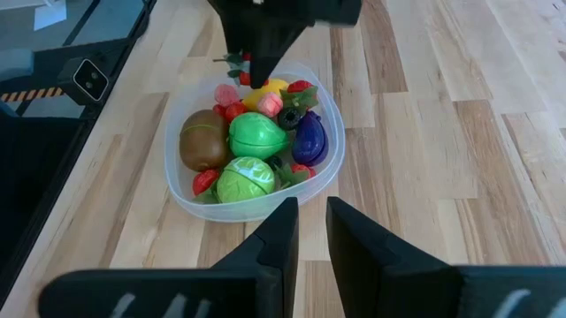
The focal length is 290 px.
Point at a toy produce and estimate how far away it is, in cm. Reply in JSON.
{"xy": [246, 181], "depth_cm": 25.2}
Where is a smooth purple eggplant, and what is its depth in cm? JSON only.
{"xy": [311, 140], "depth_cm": 27.6}
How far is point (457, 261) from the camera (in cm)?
23.7
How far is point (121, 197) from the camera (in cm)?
31.4
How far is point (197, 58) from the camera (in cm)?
42.3
